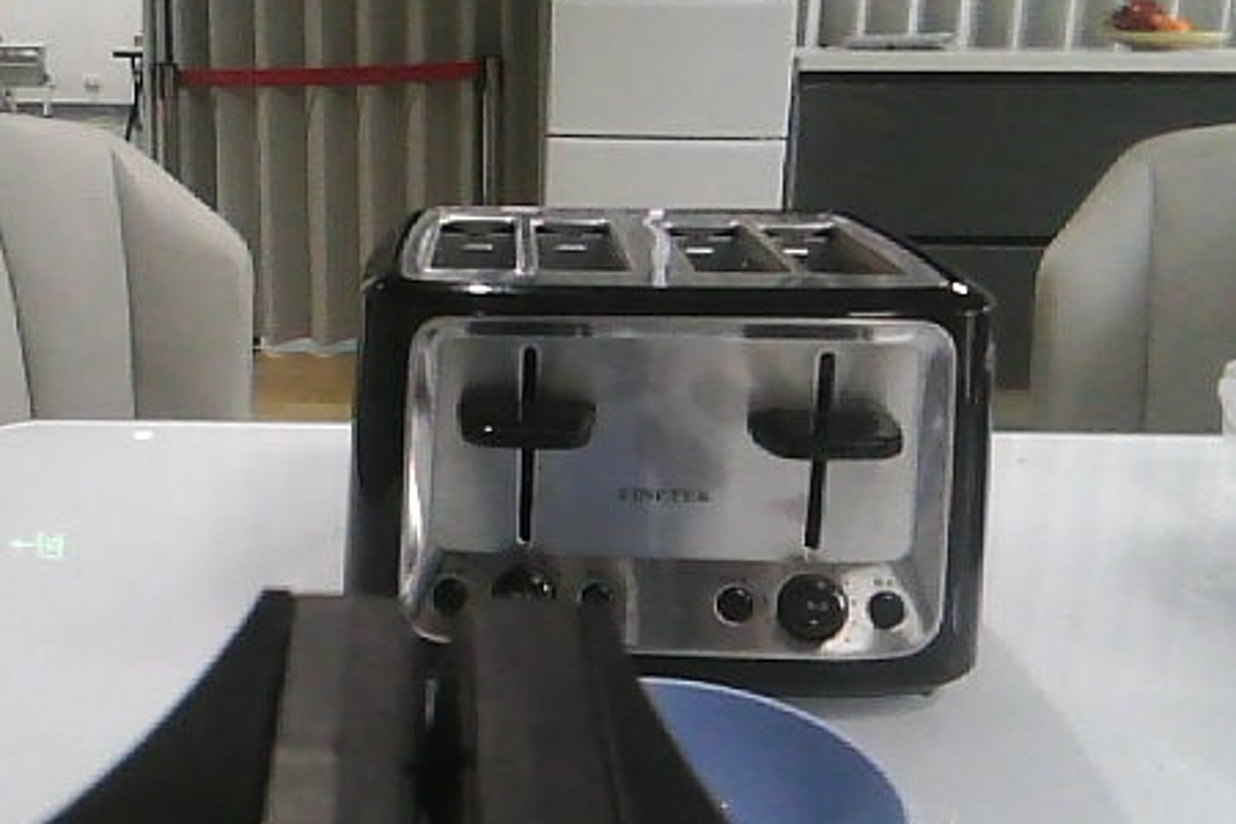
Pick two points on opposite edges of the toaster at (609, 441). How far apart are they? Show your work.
Real span ≈ 24.9 cm
Opposite edges: (356, 427), (984, 464)
Span in the image = √((984 − 356)² + (464 − 427)²) = 629 px
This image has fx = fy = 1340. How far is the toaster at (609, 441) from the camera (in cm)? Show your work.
Depth = focal length × real span ÷ span in the image = 1340 × 24.9 ÷ 629 = 53.0 cm
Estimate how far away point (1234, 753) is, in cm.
53.1
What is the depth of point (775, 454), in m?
0.519
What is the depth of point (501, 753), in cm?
9.0
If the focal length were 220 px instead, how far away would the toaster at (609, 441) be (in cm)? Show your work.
Depth = focal length × real span ÷ span in the image = 220 × 24.9 ÷ 629 = 8.7 cm
